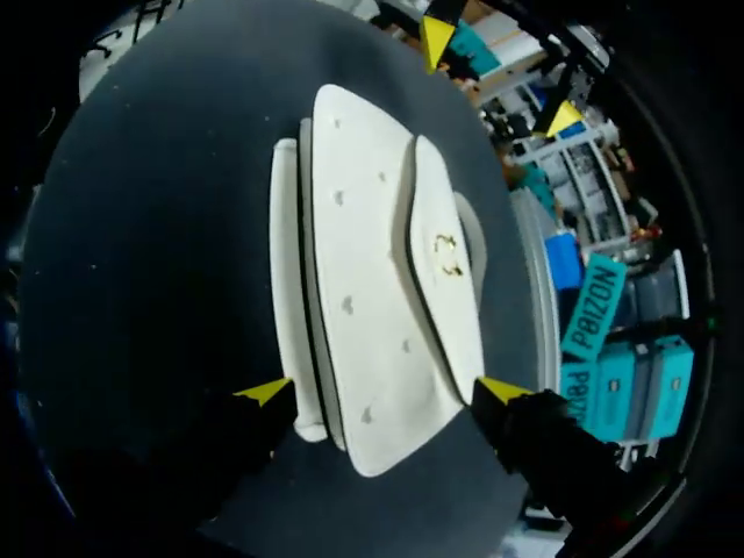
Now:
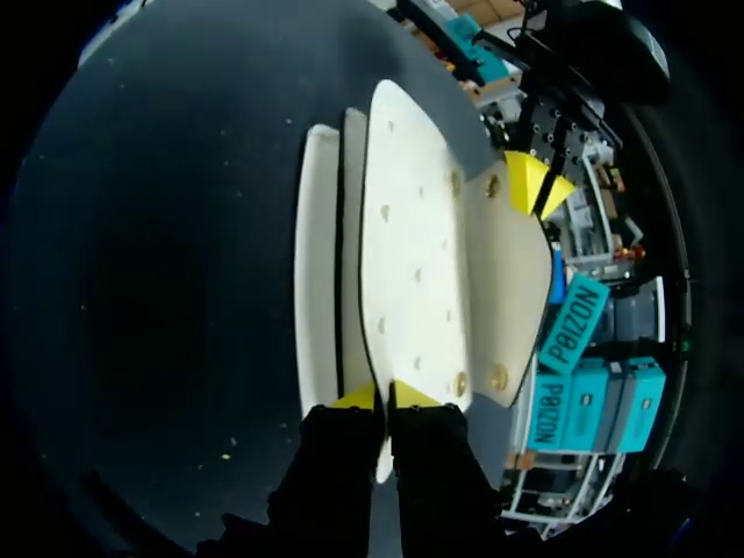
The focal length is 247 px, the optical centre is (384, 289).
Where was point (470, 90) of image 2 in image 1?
[469, 88]
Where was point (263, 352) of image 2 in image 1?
[241, 303]
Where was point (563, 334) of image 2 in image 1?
[584, 318]
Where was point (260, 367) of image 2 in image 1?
[238, 317]
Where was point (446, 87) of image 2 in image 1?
[432, 80]
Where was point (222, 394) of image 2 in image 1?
[202, 340]
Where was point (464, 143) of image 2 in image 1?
[453, 129]
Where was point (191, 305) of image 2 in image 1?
[181, 260]
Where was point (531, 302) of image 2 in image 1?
moved
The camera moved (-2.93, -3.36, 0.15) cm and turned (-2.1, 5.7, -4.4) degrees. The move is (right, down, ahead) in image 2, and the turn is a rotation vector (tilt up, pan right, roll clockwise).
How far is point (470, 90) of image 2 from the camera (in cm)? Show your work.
Match in image 1: (469, 88)
Lens distortion: too large to triangulate
Depth by eye ≈ 234.1 cm
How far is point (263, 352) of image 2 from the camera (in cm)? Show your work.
Match in image 1: (241, 303)
Lens distortion: too large to triangulate
Depth by eye ≈ 10.7 cm
